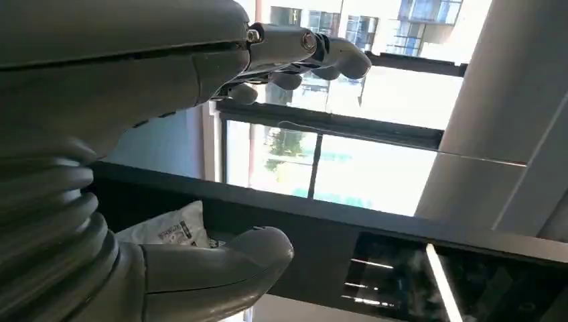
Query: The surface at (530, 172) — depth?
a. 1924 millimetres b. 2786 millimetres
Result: a. 1924 millimetres
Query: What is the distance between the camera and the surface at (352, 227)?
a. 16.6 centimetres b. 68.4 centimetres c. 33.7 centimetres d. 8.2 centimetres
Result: c. 33.7 centimetres
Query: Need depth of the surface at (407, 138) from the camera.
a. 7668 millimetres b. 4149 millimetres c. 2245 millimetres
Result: c. 2245 millimetres
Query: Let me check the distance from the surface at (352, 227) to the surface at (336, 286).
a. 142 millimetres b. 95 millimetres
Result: b. 95 millimetres
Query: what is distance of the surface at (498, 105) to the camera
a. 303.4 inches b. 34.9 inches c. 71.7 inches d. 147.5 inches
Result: c. 71.7 inches
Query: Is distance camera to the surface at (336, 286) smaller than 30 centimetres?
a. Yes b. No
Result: b. No
